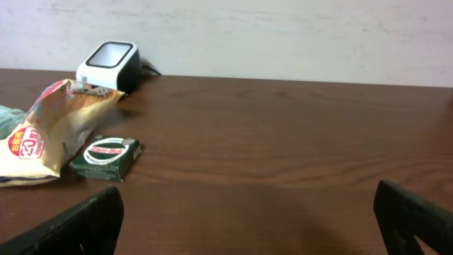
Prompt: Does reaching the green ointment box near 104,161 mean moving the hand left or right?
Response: Left, judging by the image.

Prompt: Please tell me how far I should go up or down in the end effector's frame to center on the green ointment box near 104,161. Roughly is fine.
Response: It's 11 cm down.

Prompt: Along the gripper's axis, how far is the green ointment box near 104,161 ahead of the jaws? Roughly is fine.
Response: 19 cm ahead.

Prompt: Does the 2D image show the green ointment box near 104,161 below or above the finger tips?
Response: The green ointment box near 104,161 appears above the finger tips in the 2D image.

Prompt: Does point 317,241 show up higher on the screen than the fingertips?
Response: No.

